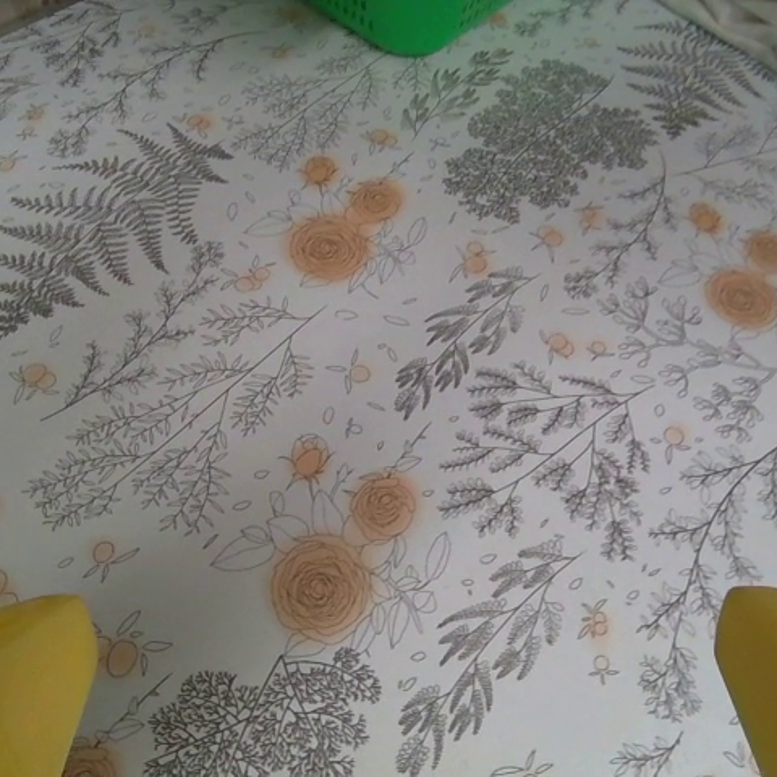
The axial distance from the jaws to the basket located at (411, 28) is 0.377 m.
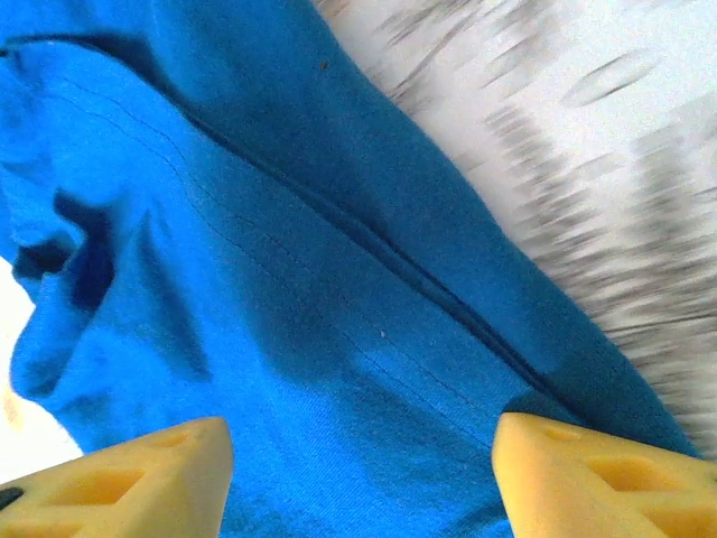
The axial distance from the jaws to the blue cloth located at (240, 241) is 0.038 m.
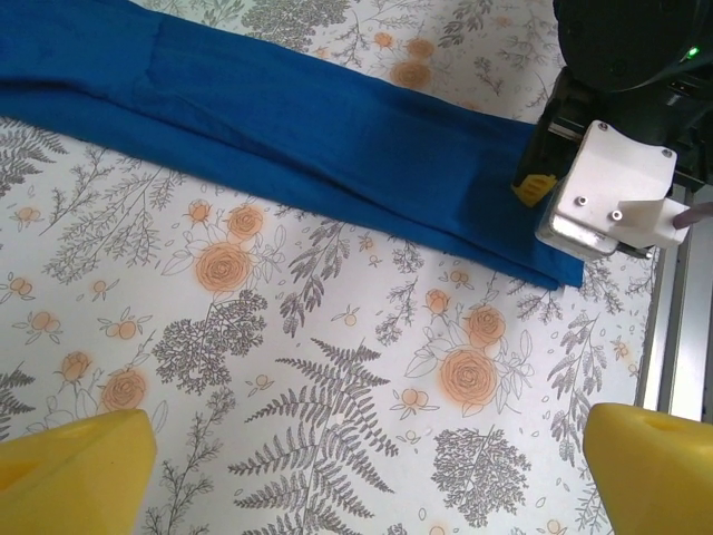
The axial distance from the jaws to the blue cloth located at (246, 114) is 0.330 m.
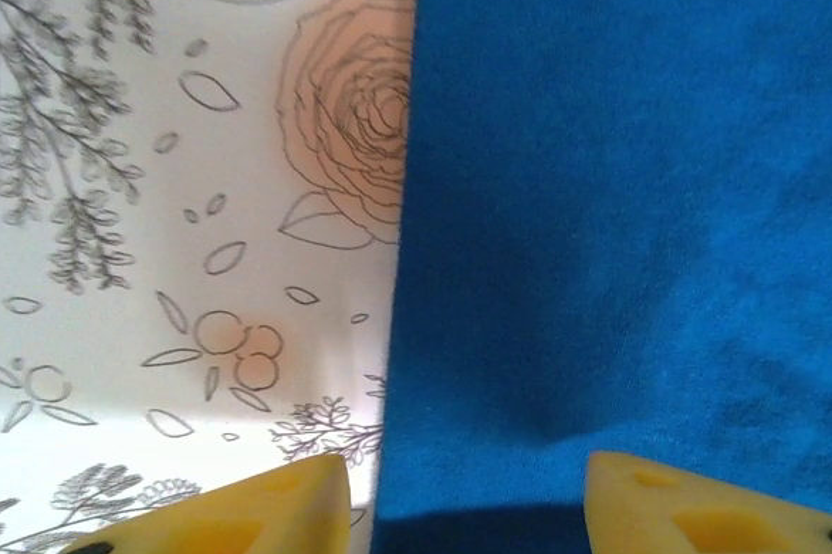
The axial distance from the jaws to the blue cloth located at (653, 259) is 0.018 m.
